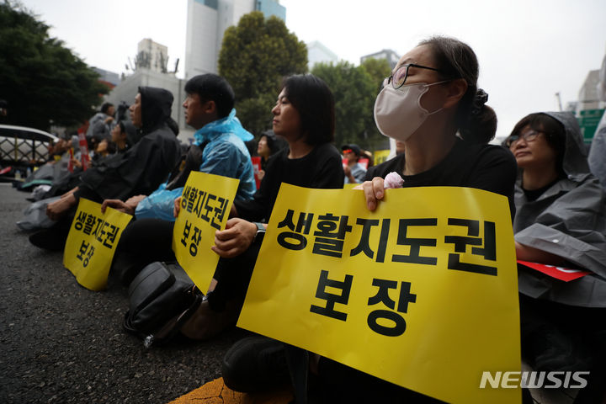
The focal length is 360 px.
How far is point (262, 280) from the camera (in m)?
0.810
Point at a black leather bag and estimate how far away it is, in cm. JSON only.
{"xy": [160, 302], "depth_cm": 107.5}
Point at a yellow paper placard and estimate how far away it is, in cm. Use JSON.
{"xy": [202, 224], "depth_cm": 105.8}
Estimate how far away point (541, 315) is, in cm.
104.9
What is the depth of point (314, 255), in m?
0.783
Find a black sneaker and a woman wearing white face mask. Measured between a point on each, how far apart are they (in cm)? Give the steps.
Black sneaker: at (255, 365), depth ≈ 84.0 cm
Woman wearing white face mask: at (440, 124), depth ≈ 88.9 cm
Difference in the image plane ≈ 72.4 cm
Depth difference = 88.9 − 84.0 = 4.9 cm
Distance = √(difference in the image plane² + depth difference²) = √(72.4² + 4.9²) = 72.6 cm
